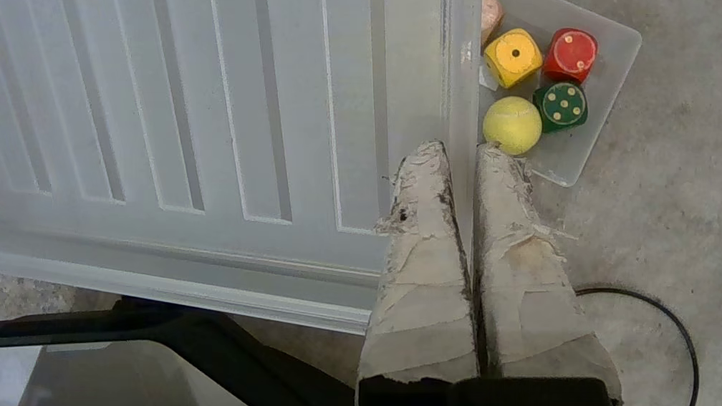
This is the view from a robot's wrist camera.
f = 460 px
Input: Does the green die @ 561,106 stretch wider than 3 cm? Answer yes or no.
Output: Yes.
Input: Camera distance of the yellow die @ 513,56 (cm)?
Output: Close to 50.5 cm.
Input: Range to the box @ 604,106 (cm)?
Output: It's roughly 48.0 cm from the lens.
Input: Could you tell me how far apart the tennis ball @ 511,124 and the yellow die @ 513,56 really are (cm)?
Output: Best guess: 7.6 cm.
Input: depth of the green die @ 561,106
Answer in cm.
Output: Depth: 50.0 cm.
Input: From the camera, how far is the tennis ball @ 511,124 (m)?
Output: Its depth is about 0.500 m.
